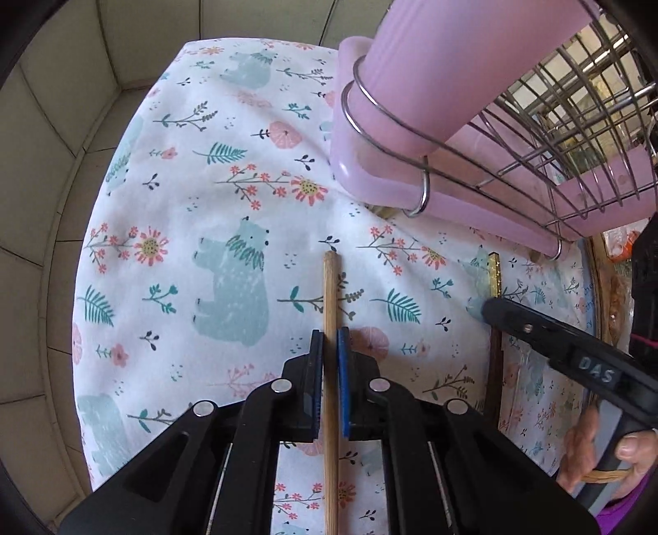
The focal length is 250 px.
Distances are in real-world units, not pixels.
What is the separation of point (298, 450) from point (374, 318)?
8.3cm

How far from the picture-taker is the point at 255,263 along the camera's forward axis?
0.12 meters

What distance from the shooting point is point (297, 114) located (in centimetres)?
14.6

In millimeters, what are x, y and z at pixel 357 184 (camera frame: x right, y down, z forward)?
(14, -42, 119)

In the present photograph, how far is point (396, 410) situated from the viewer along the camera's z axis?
0.218 ft

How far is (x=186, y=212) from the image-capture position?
11.6cm

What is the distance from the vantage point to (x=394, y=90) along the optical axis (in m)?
0.08

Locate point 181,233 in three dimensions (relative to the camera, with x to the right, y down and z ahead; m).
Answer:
(-0.077, -0.020, 0.114)

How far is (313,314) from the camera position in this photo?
0.411 feet

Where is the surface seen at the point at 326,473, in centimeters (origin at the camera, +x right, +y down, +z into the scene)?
(-0.2, 10.7, 10.3)

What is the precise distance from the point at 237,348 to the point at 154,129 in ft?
0.48

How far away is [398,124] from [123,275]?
151 mm

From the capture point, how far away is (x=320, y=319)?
0.13 m

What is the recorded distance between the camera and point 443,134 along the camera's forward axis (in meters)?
0.10

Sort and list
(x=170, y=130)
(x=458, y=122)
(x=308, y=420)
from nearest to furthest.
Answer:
(x=308, y=420), (x=458, y=122), (x=170, y=130)

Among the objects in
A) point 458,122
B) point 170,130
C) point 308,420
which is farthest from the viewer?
point 170,130

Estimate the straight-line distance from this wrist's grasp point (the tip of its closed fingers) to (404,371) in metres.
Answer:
0.05

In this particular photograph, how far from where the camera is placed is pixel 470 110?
0.08 metres

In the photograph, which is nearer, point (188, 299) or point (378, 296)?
point (188, 299)

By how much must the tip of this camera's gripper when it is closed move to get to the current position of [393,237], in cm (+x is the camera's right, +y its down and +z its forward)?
(3.7, -5.4, 1.2)

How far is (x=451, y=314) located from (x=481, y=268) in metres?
0.05

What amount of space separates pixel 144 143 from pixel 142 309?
10.2 centimetres

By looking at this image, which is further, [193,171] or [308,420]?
[193,171]

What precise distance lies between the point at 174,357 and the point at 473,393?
0.18 meters

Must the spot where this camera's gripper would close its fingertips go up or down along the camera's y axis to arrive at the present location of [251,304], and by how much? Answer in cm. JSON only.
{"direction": "up", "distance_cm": 1.9}

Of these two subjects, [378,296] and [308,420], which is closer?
[308,420]

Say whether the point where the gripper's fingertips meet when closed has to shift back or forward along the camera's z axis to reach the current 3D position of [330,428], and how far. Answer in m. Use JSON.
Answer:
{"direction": "back", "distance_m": 0.021}
